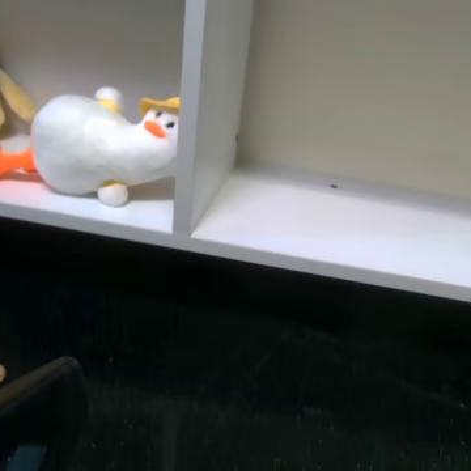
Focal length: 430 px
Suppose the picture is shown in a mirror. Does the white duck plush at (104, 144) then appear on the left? no
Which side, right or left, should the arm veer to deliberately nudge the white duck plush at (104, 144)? left
